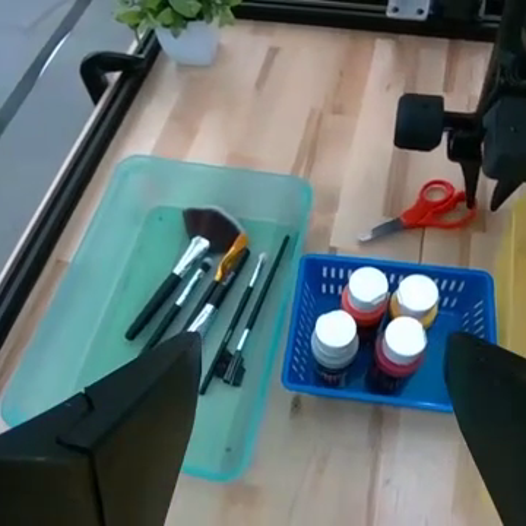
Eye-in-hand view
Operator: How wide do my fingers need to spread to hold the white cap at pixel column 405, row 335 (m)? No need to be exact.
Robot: 0.03
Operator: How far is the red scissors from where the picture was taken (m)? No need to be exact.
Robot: 0.47
